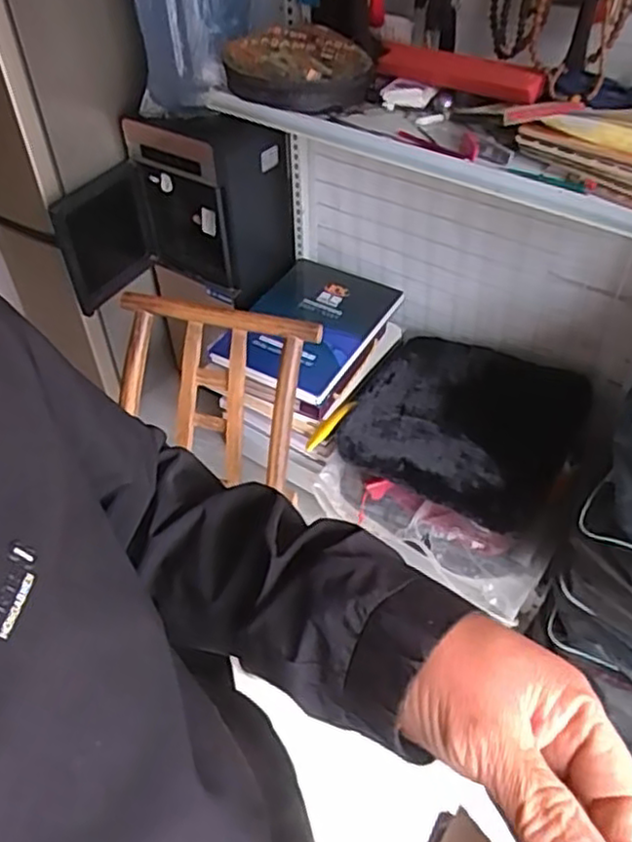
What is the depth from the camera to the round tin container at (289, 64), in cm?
126.3
